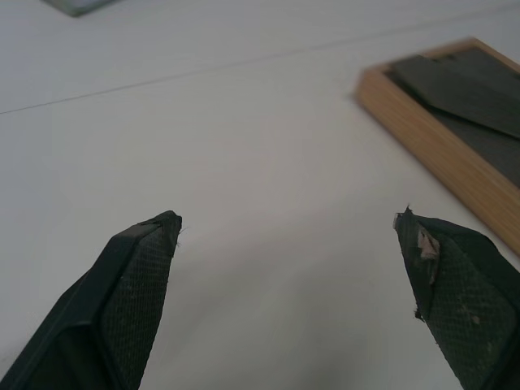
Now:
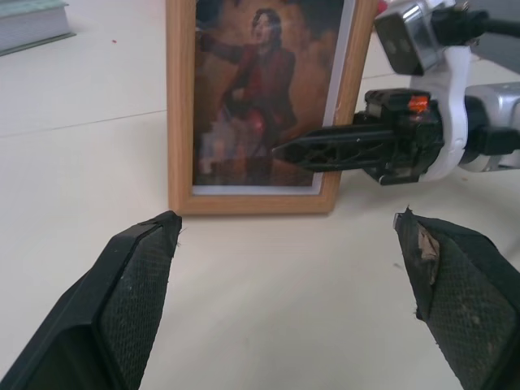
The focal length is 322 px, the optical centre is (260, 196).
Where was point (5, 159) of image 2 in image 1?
[168, 98]
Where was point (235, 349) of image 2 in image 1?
hidden
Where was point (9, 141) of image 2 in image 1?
[162, 79]
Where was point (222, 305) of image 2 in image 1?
hidden
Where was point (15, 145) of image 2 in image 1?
[169, 82]
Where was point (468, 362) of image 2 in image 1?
on the gripper
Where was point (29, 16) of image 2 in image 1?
out of view
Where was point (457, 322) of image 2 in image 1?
on the gripper
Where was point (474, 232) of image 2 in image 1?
on the gripper
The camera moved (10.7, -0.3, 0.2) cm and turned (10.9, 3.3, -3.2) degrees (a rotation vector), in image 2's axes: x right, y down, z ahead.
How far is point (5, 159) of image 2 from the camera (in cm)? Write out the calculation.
Same point in image 1: (168, 98)
Lens distortion: too large to triangulate
Depth by eye ≈ 22.5 cm
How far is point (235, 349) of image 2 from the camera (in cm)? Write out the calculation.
Same point in image 1: hidden, so can't triangulate
Depth by eye ≈ 16.2 cm
